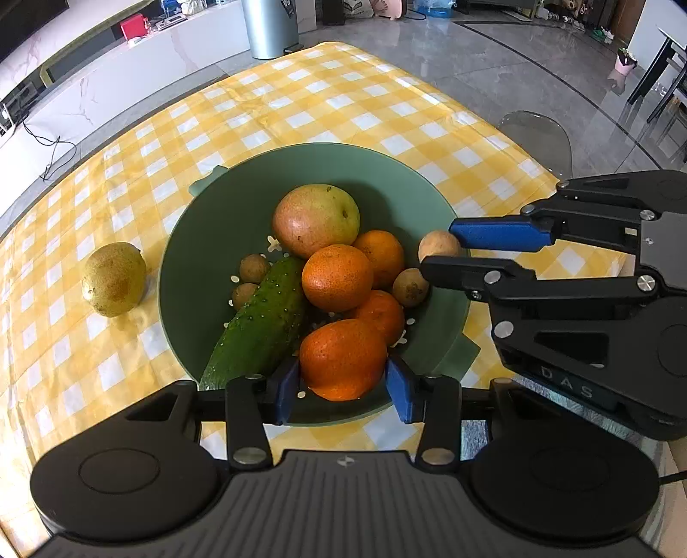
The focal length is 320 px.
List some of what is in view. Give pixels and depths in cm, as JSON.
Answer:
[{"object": "yellow checked tablecloth", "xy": [326, 99], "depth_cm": 37.4}, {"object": "orange", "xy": [342, 359], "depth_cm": 13.4}, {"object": "cucumber", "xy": [262, 322], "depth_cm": 16.4}, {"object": "green bowl", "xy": [206, 241], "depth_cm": 21.9}, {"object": "red-green apple", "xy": [316, 219], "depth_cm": 21.3}, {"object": "yellow-green pear", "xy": [114, 278], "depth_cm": 21.1}]

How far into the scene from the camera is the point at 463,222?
159 mm

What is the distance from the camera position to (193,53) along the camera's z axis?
111.2 cm

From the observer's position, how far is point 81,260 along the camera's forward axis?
279 mm

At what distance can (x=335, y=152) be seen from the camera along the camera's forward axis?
22.6cm

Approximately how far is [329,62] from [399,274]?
413 millimetres

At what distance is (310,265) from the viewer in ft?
0.671

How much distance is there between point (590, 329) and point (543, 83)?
1826mm

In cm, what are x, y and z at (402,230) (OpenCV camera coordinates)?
(4.5, -4.4, 24.5)

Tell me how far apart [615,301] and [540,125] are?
26.80 inches

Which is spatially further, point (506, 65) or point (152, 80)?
point (506, 65)

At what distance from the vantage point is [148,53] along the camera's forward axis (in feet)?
3.161

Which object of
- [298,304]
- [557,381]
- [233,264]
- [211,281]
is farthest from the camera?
[233,264]

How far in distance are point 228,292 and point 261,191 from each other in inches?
3.37

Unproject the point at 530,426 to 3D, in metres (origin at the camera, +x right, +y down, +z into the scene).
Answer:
(0.046, 0.034, 0.064)

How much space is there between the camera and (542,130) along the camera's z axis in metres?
0.542

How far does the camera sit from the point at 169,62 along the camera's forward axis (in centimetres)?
107.4

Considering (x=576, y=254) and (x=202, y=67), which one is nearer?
(x=576, y=254)
